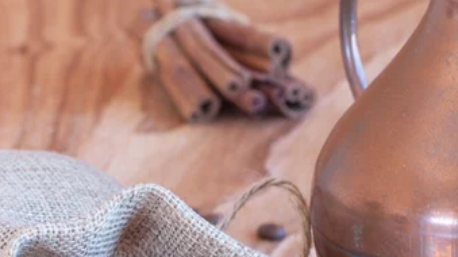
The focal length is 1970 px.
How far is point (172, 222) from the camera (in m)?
0.524
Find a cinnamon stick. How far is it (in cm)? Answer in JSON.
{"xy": [204, 49], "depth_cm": 77.2}
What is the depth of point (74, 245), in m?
0.513
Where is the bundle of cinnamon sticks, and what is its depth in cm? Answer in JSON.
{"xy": [222, 65], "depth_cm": 75.9}
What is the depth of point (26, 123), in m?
0.754
